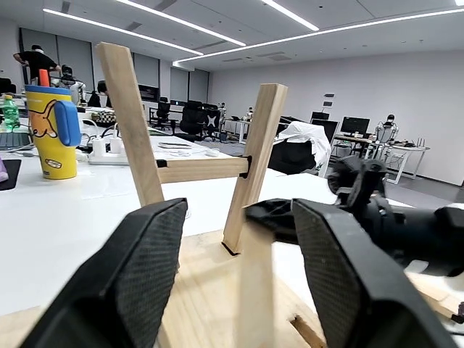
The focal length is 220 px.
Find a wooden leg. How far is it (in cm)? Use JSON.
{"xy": [272, 94], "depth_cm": 26.3}
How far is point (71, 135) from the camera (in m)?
0.50
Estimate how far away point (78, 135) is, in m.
0.51
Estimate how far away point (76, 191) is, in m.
0.48
